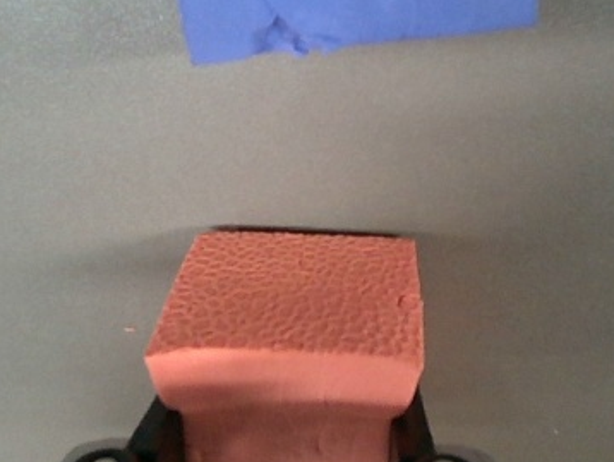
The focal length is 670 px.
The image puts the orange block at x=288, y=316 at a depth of 146 millimeters.
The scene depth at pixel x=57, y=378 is 220 millimeters.
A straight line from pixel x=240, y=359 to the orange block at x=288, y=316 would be 15 millimeters long.
